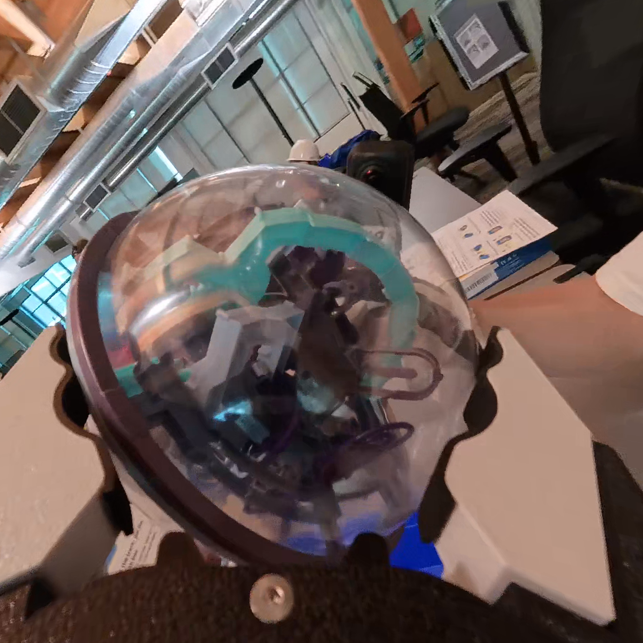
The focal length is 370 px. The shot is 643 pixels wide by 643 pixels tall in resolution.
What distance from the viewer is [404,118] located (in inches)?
117.12

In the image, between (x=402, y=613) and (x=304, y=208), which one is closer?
(x=402, y=613)

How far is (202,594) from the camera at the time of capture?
0.046 meters

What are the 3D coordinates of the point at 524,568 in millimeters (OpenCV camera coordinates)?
(31, 39, 59)

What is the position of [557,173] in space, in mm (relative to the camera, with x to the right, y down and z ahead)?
(518, -329, 929)

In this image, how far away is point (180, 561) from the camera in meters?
0.052

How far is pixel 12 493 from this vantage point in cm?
5.8

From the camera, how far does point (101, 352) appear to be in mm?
93

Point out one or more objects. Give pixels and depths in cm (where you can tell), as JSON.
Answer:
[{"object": "maze ball", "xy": [273, 364], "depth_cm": 10.7}, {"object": "teal track", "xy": [372, 255], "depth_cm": 12.9}, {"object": "blue box", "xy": [523, 258], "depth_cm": 78.9}, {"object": "dark band", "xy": [103, 383]}]

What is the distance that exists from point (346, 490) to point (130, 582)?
0.229ft

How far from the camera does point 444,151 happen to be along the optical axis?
3345 millimetres

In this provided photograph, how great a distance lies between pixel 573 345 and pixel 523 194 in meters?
0.751

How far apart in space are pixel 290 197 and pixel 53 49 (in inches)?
165.90

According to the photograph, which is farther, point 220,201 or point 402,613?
point 220,201

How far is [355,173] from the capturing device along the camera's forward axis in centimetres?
27.0

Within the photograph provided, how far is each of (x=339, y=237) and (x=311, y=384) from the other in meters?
0.051

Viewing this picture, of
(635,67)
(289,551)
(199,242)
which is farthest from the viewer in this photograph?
(635,67)

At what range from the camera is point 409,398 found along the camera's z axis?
0.119 meters
